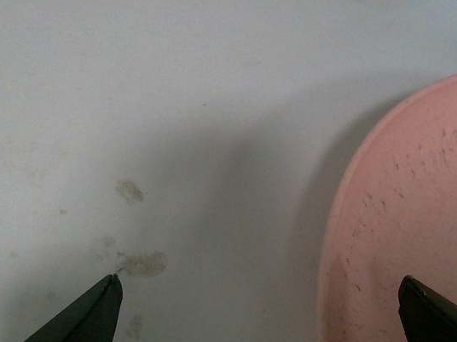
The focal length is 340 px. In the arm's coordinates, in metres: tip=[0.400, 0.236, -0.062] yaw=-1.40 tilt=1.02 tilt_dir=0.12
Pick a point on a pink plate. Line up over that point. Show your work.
Pink plate: pixel (413, 212)
Where the gripper would land: (239, 298)
Error right in the picture ~ 0.073 m
Error up in the picture ~ 0.036 m
Picture right, in the arm's axes = (cos(yaw), sin(yaw)) = (cos(-1.40), sin(-1.40)) = (0.170, -0.985)
Picture up, in the arm's axes = (-sin(yaw), cos(yaw)) = (0.985, 0.170)
Move = error right * picture right + error up * picture up = 0.073 * (0.170, -0.985) + 0.036 * (0.985, 0.170) = (0.048, -0.066) m
Goal = tip + move = (0.400, 0.236) + (0.048, -0.066) = (0.448, 0.170) m
Length of the move = sqrt(0.048**2 + (-0.066)**2) = 0.082 m
Lined up before moving (within 0.02 m)? 0.082 >= 0.02, so no
